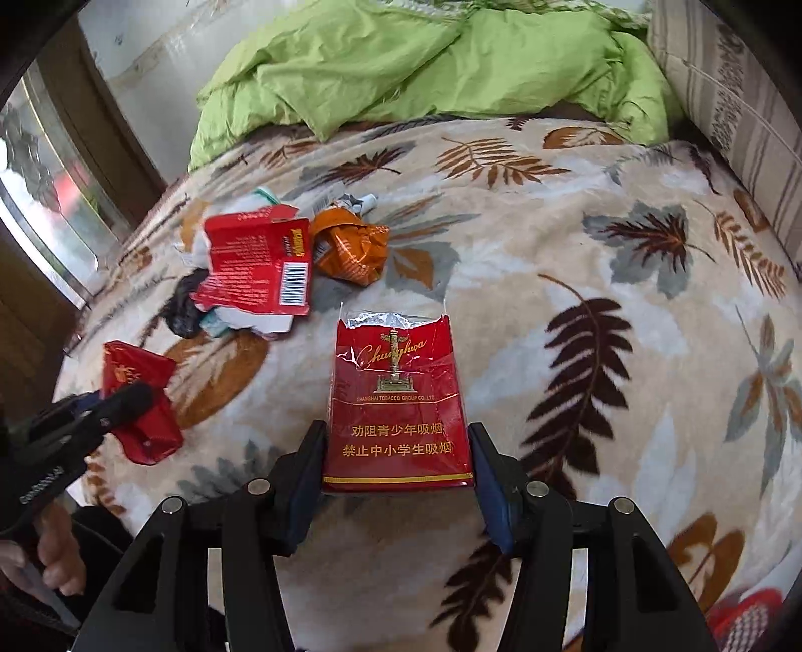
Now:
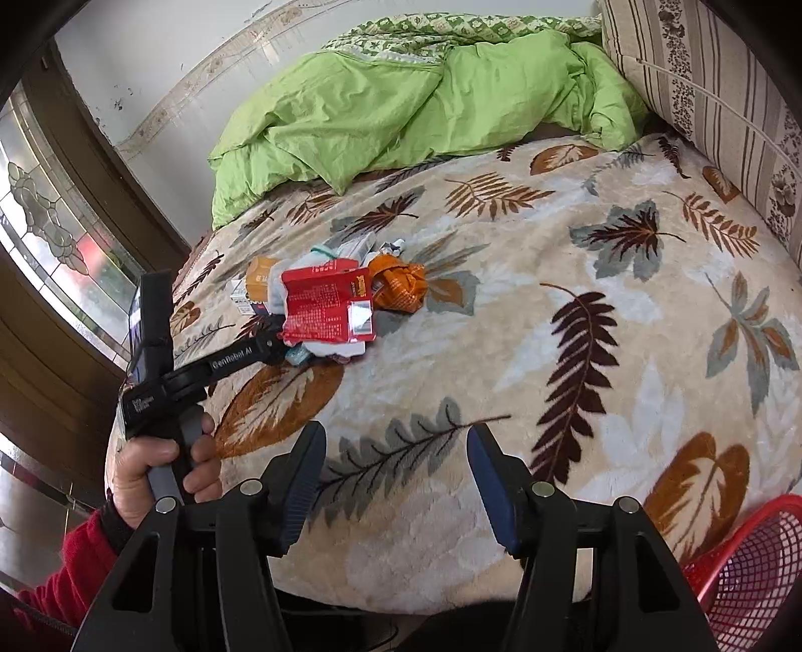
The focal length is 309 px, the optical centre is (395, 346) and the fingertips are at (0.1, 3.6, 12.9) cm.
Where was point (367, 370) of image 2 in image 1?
[294, 355]
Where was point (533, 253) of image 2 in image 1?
[535, 235]
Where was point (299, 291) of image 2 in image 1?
[224, 242]
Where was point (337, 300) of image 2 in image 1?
[267, 257]
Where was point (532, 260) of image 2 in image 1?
[532, 244]
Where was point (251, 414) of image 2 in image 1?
[168, 388]
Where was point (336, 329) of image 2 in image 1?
[261, 295]
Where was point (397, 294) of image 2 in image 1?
[344, 260]
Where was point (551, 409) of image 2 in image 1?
[527, 457]
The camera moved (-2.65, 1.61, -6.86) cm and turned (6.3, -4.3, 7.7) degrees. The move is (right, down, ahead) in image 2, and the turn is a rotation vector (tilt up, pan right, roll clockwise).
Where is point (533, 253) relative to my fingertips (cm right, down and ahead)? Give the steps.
In image 1: (535, 235)
Lens distortion: too large to triangulate
Estimated depth ≈ 29.0 cm
Right of the camera ≈ 14.5 cm
Down from the camera ≈ -9.7 cm
From the fingertips = (right, down, depth) - fingertips = (14.5, -9.7, 29.0) - (0.1, 3.6, 12.9) = (14.4, -13.3, 16.1) cm
Would the fingertips close on that exact spot? no
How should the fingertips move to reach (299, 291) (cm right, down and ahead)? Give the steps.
In image 1: (224, 242)
Lens distortion: too large to triangulate
Estimated depth ≈ 26.5 cm
Right of the camera ≈ -8.6 cm
Down from the camera ≈ -5.0 cm
From the fingertips = (right, down, depth) - fingertips = (-8.6, -5.0, 26.5) - (0.1, 3.6, 12.9) = (-8.7, -8.6, 13.6) cm
Would the fingertips close on that exact spot? no
